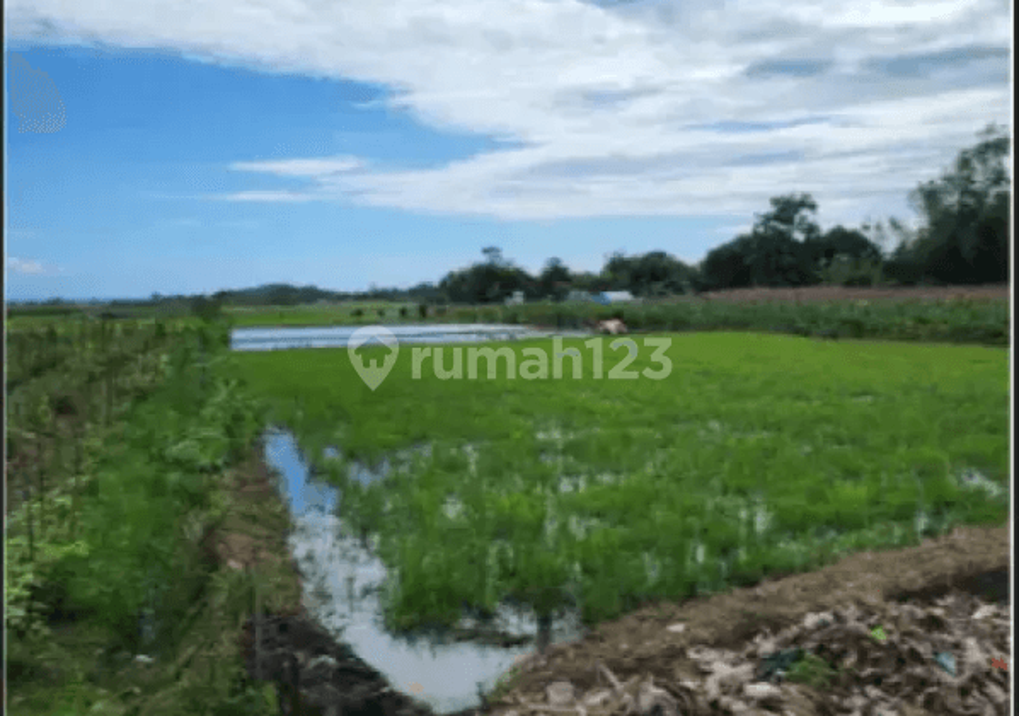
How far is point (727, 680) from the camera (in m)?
2.05
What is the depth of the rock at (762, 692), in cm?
198.0
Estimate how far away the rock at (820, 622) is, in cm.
227.2
